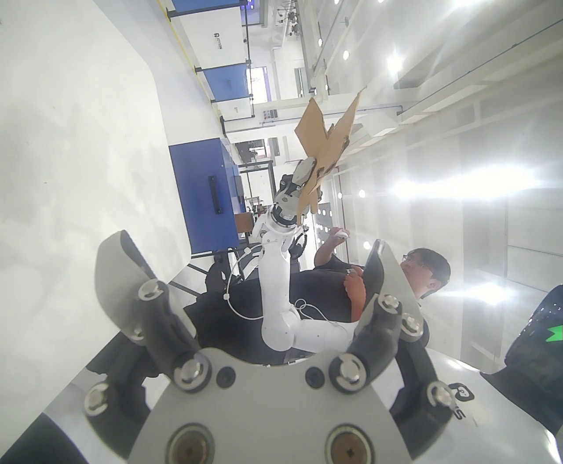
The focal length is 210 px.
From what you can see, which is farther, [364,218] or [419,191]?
[364,218]

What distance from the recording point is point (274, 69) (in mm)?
6060

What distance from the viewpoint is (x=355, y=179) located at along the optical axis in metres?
7.324

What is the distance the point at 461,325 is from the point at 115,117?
260.26 inches

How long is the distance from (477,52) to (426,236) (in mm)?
3847

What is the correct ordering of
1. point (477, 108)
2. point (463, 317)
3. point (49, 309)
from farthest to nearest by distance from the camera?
point (463, 317) → point (477, 108) → point (49, 309)

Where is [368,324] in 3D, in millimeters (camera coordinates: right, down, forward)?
(34, 33, 75)

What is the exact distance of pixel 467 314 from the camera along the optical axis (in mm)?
4458

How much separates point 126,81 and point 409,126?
6692 millimetres

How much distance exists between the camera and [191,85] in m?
3.575

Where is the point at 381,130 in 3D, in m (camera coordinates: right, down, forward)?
(2.853, -2.686, 5.439)

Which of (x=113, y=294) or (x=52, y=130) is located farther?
(x=52, y=130)

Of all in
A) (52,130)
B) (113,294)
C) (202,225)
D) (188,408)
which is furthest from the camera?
(202,225)

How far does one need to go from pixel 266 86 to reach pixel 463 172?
557.9cm

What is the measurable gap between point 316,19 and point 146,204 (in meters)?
7.262

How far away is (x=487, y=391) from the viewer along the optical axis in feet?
0.928

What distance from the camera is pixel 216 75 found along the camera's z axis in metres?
4.258

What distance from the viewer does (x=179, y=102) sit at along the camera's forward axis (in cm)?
289.8

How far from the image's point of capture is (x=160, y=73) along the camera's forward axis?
7.765 ft

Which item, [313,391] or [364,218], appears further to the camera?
[364,218]

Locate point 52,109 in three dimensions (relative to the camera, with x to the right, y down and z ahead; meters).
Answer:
(-0.298, -0.165, 0.255)

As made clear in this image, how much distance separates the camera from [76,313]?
9.75 inches

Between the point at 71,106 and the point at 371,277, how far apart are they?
450mm
